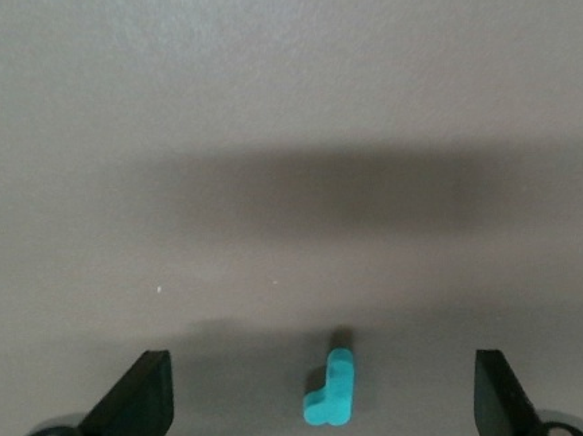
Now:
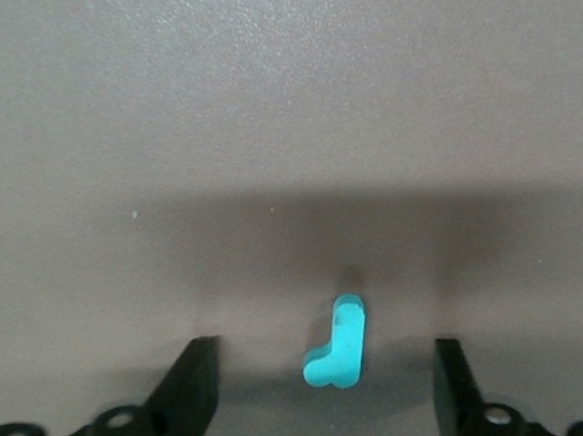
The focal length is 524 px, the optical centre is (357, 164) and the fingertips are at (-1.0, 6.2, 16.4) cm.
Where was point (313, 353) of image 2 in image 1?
[310, 397]
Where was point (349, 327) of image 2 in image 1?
[341, 379]
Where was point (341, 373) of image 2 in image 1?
[335, 413]
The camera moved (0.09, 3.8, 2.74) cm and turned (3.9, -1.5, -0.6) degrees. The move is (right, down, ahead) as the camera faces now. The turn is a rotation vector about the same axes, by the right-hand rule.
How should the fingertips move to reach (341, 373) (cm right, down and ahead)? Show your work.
Same point in image 1: (335, 413)
Lens distortion: small
With the camera's turn undone = (335, 413) rotated by (-3.9, 1.5, 0.6) degrees = (345, 458)
Shift in y = 458 - 373 = 85 px
Pixels from centre = 458 - 164 = 294 px
Depth = (focal length · move down - pixels from centre · move ahead) / shift = (524 · 3.8 - 294 · 2.74) / 85 = (1991.2 - 805.56) / 85 = 1185.64 / 85 = 13.9 cm
Right of the camera = (x - centre x) · depth / focal length = (341 - 357) · 13.9 / 524 = -0.4 cm
Down from the camera = (y - centre y) · depth / focal length = (373 - 164) · 13.9 / 524 = 5.5 cm
Offset = (right, down, depth) - fingertips = (-0.4, 5.5, 13.9) - (-1.0, 6.2, 16.4) = (0.6, -0.7, -2.5) cm
Between the fingers? yes
